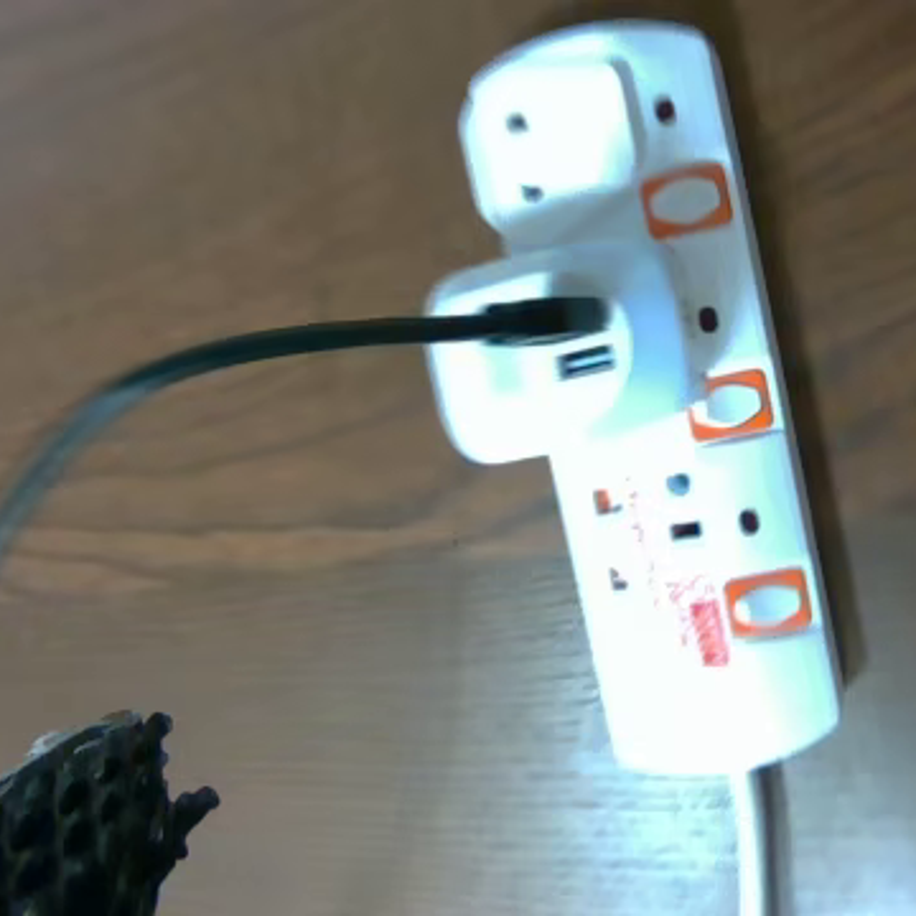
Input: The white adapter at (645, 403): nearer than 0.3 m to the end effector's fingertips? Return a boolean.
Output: True
